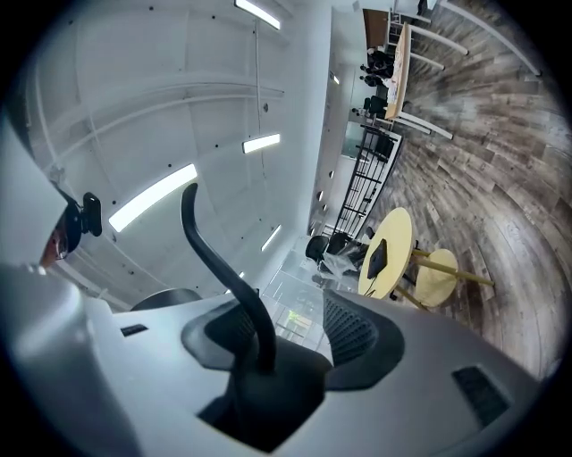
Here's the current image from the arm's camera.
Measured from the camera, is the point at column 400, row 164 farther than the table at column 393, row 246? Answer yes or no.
Yes

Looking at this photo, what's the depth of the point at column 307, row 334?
About 4.027 m

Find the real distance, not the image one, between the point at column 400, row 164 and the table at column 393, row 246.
About 3.357 m

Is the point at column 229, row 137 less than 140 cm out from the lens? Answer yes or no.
No

